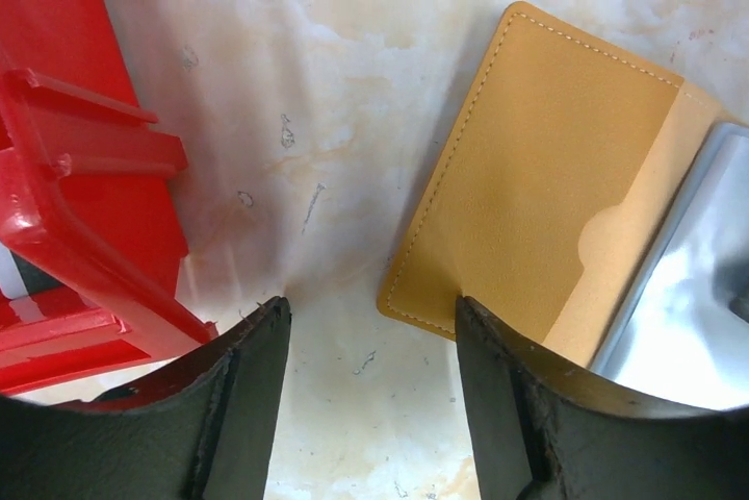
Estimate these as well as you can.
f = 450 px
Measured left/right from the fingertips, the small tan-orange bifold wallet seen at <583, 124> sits 6.7 cm to the right.
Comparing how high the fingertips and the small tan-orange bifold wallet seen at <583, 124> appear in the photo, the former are lower.
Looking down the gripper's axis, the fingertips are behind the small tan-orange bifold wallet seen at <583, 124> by 4.1 cm.
